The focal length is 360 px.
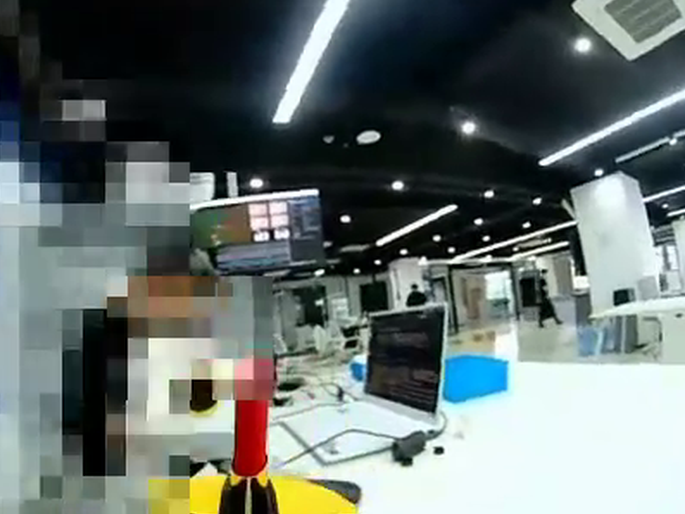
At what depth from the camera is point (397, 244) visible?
6067 millimetres

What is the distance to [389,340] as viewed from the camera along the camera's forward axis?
88.7 cm

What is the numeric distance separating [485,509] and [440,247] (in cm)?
603.8

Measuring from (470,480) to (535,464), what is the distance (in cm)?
11.7

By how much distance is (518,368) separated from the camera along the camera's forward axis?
1194 millimetres

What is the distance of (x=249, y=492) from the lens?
0.275 ft

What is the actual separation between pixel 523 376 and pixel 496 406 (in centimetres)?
32.4

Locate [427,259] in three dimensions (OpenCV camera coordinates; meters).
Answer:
(1.447, 0.021, 6.114)

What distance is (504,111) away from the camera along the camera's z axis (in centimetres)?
363.9

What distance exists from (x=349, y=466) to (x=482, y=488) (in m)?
0.245

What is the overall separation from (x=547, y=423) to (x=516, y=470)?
223mm

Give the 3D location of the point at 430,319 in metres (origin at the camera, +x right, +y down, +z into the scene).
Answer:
(0.191, 0.128, 0.757)

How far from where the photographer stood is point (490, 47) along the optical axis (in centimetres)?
269.5

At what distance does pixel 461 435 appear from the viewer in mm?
647

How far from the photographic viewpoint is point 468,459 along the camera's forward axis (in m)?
0.525

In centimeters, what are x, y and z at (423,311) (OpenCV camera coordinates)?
(18.2, 11.5, 78.9)

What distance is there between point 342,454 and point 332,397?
20.52 inches

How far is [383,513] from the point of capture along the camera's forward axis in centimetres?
38.9
